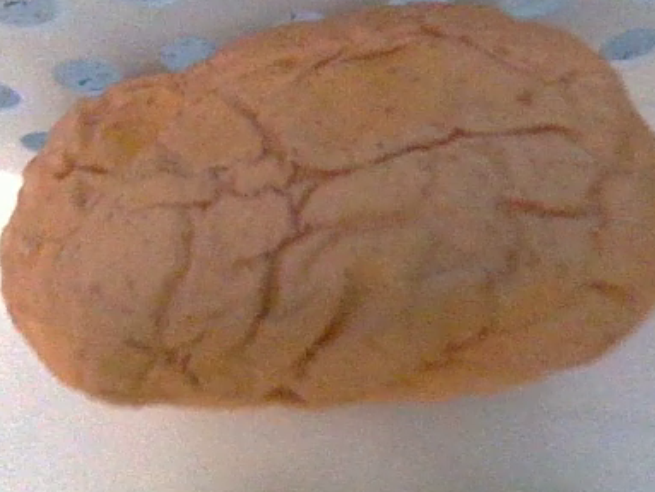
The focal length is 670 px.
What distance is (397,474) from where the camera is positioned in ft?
0.355

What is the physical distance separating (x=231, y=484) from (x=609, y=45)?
0.298 ft

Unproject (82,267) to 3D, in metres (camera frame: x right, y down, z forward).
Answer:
(-0.027, 0.002, 0.074)

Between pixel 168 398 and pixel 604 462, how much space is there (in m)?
0.069

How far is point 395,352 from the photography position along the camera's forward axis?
0.225 feet

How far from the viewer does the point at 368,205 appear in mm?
67

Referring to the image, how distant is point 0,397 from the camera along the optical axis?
0.125 meters

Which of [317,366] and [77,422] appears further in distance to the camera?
[77,422]

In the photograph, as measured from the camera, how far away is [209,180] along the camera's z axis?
0.072 meters

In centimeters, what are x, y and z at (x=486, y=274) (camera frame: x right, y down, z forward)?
(1.6, 0.3, 6.6)

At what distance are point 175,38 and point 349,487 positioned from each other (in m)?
0.074

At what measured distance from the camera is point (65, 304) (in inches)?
2.93

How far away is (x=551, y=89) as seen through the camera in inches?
2.83

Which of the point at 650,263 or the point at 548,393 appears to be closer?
the point at 650,263

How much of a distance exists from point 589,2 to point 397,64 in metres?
0.031

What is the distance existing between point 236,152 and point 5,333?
0.264 feet

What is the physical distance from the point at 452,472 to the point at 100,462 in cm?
6.2

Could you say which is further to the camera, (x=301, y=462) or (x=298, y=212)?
(x=301, y=462)

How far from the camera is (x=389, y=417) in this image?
111 mm

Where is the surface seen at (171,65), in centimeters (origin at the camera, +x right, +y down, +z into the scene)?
(-2.0, -2.3, 8.9)

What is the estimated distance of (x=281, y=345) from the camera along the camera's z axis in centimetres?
7.0
